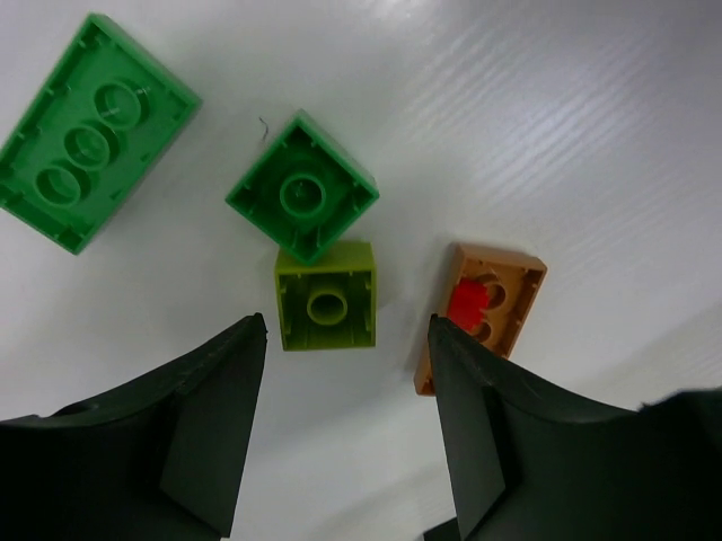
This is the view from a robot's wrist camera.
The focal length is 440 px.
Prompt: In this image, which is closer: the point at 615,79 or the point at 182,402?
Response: point at 182,402

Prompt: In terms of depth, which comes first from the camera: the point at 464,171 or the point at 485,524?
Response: point at 485,524

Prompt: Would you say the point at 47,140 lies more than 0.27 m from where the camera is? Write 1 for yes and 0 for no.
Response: 0

